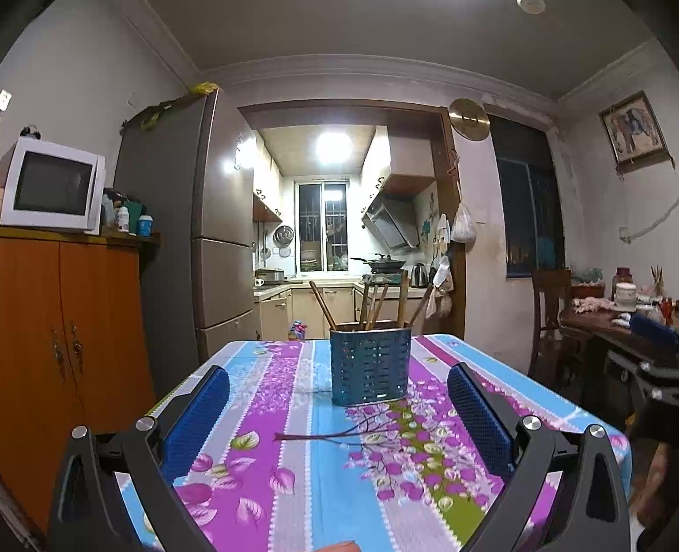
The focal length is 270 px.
Prompt: Please determine whether the surface at (209, 276) is closer to the camera than the desk at (268, 432). True or false?
Response: False

Prompt: Please determine whether the surface at (120, 374) is closer to the camera than the surface at (329, 435). True or false?
Response: False

Prompt: Please determine whether the surface at (311, 452) is closer to the camera than the surface at (409, 498). True or false?
Response: False

Prompt: Please determine whether the surface at (336, 272) is closer to the camera than the surface at (428, 143). True or false?
Response: False

